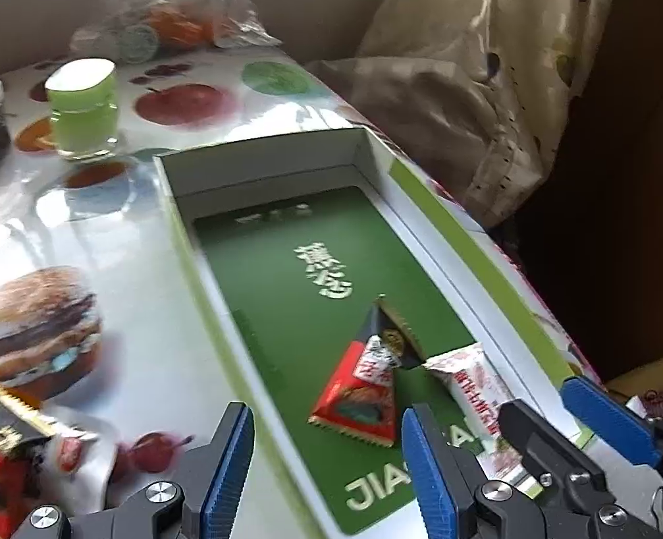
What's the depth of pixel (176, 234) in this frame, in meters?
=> 0.192 meters
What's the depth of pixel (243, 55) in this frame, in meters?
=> 0.416 meters
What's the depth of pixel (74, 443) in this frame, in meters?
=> 0.130 meters
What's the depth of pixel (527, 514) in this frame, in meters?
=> 0.062 meters
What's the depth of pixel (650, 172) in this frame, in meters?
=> 0.599 meters
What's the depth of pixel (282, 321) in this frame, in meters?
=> 0.200 meters
